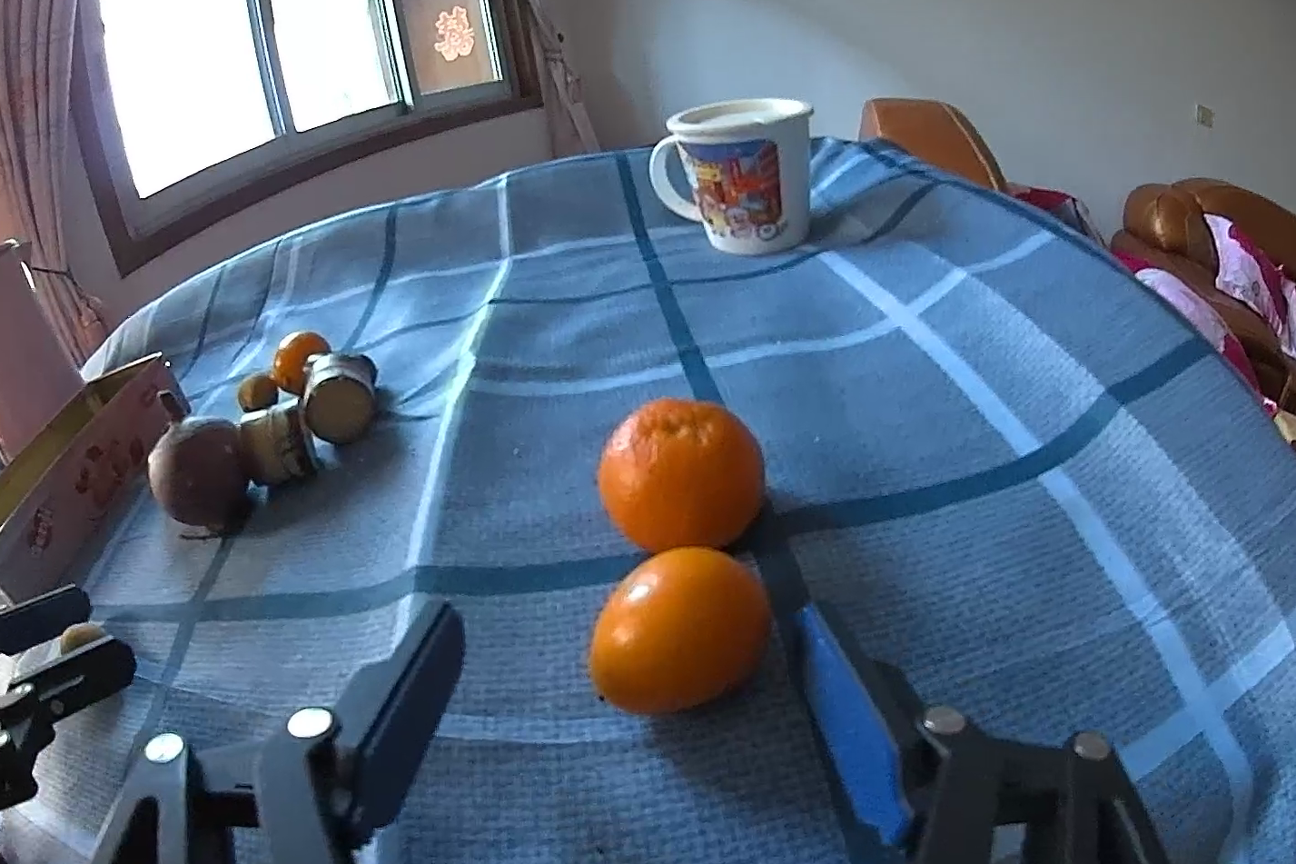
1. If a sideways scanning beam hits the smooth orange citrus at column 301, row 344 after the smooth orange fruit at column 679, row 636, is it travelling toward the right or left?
Left.
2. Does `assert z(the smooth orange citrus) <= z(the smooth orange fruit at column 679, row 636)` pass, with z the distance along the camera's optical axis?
No.
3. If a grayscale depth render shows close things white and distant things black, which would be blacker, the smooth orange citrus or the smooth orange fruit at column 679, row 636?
The smooth orange citrus.
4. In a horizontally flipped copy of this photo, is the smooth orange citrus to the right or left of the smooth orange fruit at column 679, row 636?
Right.
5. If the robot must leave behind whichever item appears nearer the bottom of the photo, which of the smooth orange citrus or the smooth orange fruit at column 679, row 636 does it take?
The smooth orange citrus.
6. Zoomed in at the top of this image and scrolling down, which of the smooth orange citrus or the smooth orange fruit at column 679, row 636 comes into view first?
The smooth orange citrus.
